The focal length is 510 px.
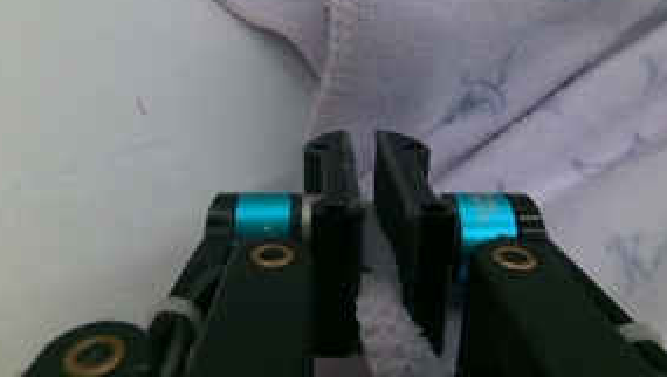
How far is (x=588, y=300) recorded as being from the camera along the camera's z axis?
2.55 inches

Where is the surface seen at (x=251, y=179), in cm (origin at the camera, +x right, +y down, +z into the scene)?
(-2.0, -0.2, 12.5)

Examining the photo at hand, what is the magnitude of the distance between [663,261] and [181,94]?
4.74 inches

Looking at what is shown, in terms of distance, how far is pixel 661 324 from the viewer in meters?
0.10

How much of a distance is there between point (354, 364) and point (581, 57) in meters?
0.11

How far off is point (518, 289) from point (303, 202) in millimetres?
35

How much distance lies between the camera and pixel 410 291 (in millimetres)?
81

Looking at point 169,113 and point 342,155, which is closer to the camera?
point 342,155

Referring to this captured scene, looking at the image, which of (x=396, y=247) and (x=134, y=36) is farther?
(x=134, y=36)

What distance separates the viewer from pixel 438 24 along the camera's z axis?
114mm

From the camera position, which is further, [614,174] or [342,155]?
[614,174]

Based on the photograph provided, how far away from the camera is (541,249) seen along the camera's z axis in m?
0.07

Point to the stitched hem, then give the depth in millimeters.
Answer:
(389, 340), 81 millimeters

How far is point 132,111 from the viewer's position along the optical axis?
5.07 inches

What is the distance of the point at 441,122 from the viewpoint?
0.420 feet

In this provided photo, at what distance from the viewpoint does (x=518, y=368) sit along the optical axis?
0.06 meters

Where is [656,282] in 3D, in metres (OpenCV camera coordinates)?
(0.066, 0.019, 0.108)

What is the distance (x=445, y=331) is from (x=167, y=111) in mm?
89
